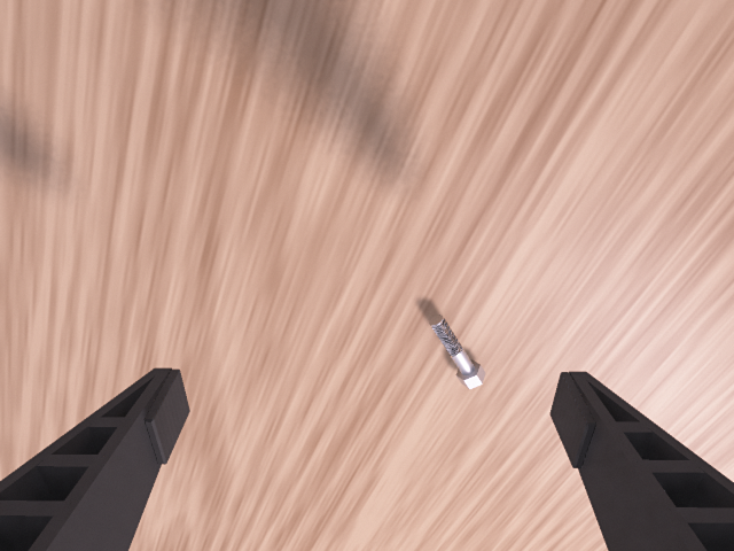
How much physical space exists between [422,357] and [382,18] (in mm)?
122

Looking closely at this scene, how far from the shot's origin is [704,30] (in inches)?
5.30

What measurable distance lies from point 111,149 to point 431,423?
0.164m

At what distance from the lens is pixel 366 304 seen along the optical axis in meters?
0.181

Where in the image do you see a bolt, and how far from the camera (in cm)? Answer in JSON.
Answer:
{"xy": [467, 366], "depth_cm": 18.7}

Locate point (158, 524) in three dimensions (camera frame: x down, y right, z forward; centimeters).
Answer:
(13.0, -10.9, 25.1)

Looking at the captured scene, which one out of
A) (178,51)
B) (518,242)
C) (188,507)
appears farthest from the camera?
(188,507)

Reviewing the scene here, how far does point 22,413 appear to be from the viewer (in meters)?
0.210

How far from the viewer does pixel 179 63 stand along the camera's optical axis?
139 millimetres

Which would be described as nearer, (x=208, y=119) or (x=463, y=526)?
(x=208, y=119)

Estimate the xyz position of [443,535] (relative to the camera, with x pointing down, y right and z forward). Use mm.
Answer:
(139, 41, 257)

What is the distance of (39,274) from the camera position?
17.4 cm

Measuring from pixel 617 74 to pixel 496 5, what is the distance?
0.042 m

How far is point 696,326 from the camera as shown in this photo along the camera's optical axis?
0.614 ft

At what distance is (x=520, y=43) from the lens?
13.6cm

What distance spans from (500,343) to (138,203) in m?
0.143

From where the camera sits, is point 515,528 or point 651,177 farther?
point 515,528

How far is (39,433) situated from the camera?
21.6 cm
